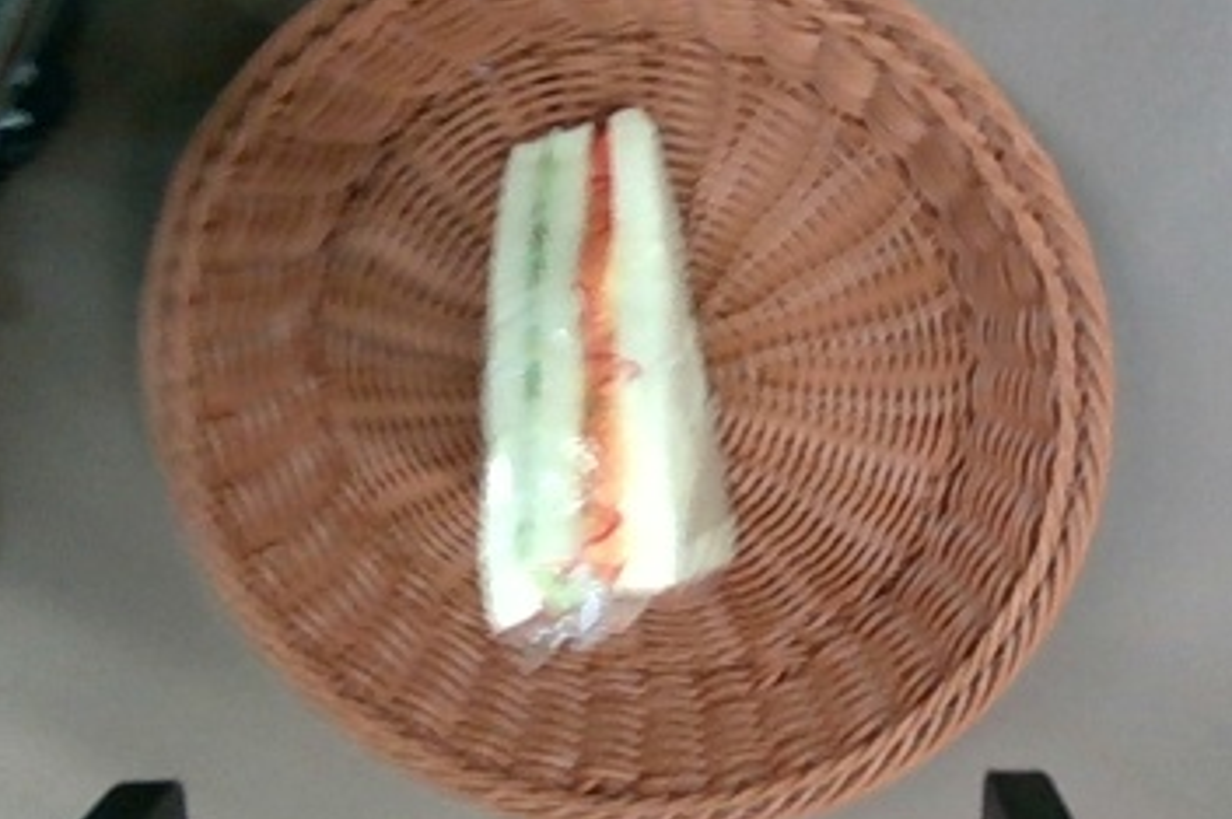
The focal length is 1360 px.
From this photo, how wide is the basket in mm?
~289 mm
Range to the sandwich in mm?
~358 mm
